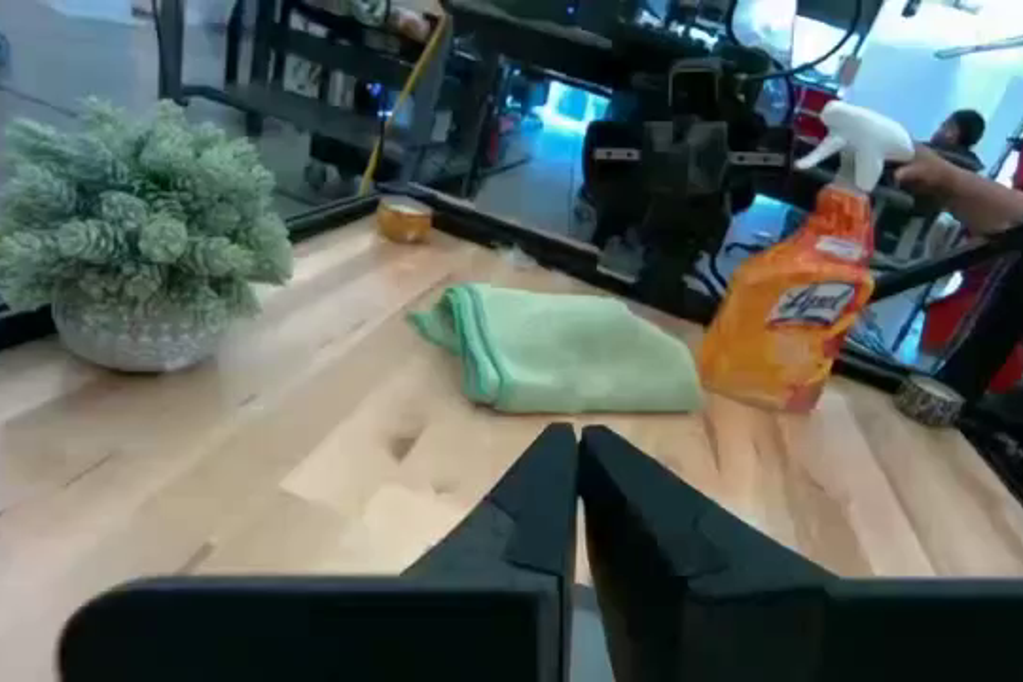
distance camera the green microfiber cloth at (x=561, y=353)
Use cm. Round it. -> 47 centimeters
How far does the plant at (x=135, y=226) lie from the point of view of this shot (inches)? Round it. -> 11 inches
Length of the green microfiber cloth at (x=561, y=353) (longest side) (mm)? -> 221 millimeters
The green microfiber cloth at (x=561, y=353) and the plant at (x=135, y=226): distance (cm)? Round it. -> 29 centimeters
